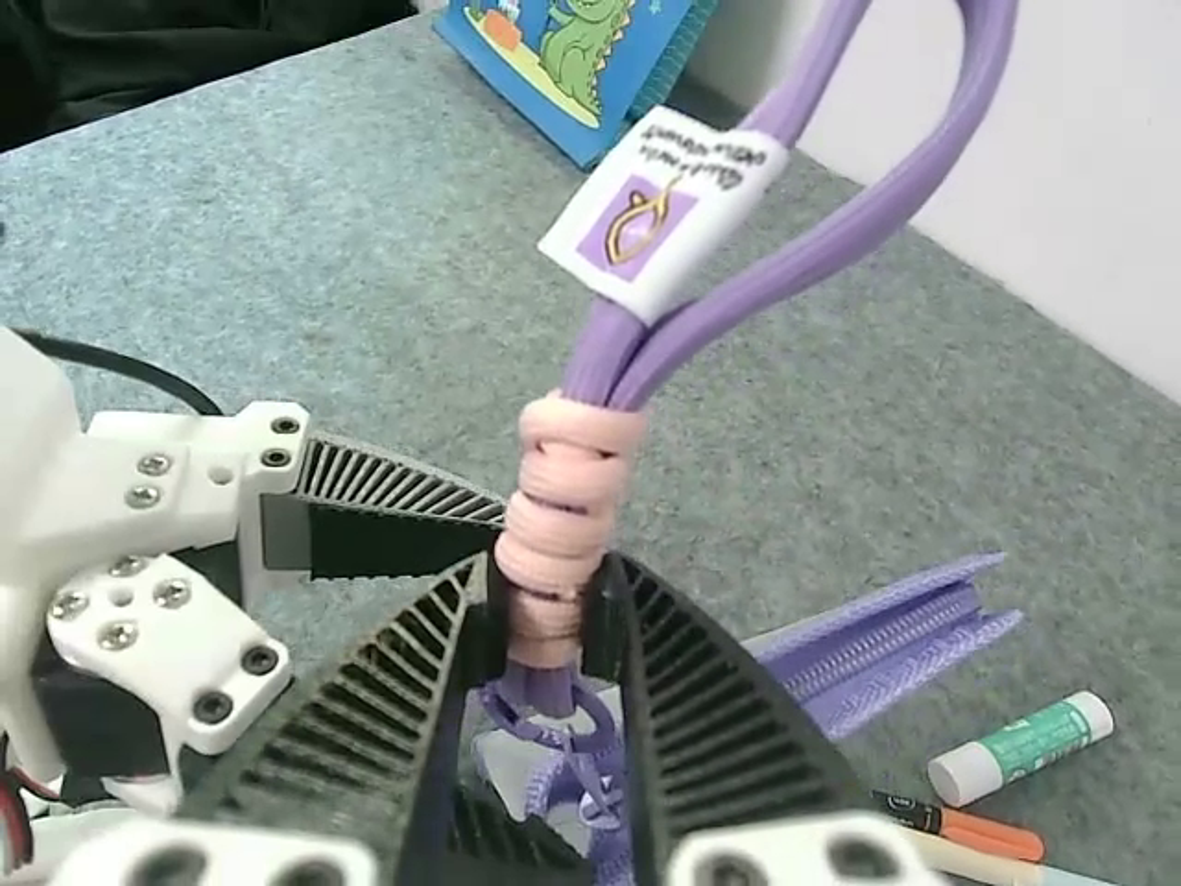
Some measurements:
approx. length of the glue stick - 3 inches
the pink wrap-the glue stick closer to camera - the pink wrap
